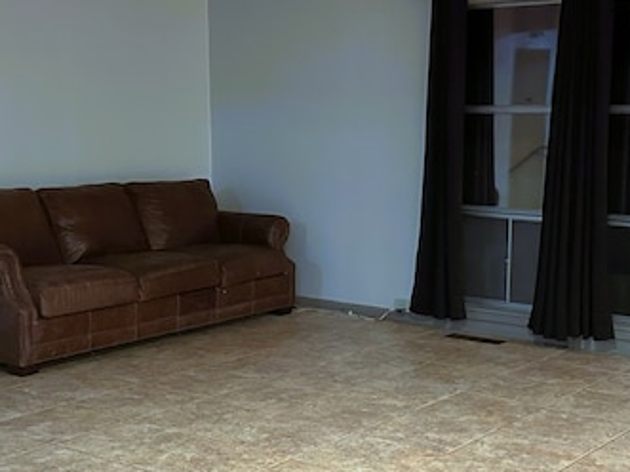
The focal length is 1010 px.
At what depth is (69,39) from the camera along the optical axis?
20.9 feet

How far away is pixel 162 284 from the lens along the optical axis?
560cm

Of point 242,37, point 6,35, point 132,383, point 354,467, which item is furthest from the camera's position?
point 242,37

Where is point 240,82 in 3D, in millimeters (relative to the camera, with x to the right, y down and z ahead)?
(-520, -1072, 7176)

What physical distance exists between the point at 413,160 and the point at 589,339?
5.10 feet

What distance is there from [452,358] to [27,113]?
292 cm

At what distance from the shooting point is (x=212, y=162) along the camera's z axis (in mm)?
7395

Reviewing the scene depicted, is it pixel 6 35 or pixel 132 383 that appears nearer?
pixel 132 383

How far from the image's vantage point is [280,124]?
6967 millimetres

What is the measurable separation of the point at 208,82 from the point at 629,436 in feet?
14.1

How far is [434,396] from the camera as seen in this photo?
4.69m

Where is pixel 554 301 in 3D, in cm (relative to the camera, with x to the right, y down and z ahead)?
(135, 37, 564)

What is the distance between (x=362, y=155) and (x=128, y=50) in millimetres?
1691

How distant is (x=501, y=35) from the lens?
20.0 feet

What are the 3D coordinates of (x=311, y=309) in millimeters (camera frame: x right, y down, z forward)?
(-25, 498, 6848)

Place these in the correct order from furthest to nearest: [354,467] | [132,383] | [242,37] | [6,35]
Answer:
1. [242,37]
2. [6,35]
3. [132,383]
4. [354,467]

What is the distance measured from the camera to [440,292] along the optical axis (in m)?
6.12

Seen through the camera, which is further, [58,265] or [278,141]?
[278,141]

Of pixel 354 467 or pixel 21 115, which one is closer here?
pixel 354 467

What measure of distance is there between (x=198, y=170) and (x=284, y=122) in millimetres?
790

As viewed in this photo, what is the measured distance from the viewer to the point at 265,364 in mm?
5290

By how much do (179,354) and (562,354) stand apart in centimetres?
211

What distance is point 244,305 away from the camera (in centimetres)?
620
